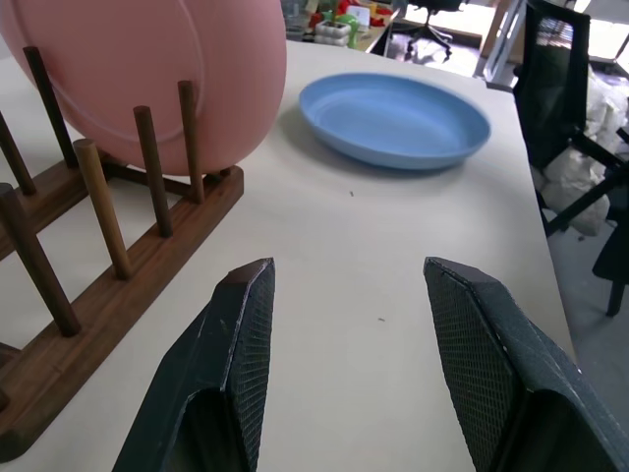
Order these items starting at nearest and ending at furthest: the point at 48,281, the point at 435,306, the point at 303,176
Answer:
1. the point at 435,306
2. the point at 48,281
3. the point at 303,176

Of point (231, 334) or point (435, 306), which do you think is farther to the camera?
point (435, 306)

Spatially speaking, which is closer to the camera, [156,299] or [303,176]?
[156,299]

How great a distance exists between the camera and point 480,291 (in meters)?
0.075

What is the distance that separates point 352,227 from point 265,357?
0.196 meters

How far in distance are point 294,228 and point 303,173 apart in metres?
0.072

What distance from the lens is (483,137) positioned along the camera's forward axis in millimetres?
373

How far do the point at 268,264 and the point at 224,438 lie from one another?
0.047 meters

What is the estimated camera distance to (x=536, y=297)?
9.65 inches

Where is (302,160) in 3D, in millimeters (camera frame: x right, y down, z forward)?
(-11, -67, 337)

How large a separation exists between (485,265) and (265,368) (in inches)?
8.49

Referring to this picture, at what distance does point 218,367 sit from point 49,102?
25.0cm

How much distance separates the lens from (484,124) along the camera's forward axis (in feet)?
1.273

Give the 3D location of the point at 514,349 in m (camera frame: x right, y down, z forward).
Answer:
(0.032, 0.018, 0.062)

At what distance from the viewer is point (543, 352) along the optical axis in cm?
6.2

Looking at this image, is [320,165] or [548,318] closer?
[548,318]

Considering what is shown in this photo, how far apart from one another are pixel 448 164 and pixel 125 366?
29.4cm

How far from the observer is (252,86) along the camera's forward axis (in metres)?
0.215

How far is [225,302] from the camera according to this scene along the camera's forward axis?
0.247 ft

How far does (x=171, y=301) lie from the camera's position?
20.9 cm

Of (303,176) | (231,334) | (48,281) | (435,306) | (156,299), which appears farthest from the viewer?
(303,176)

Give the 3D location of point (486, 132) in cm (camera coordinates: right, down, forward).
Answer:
(16.7, -10.3, 37.7)

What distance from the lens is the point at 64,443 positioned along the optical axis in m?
0.152
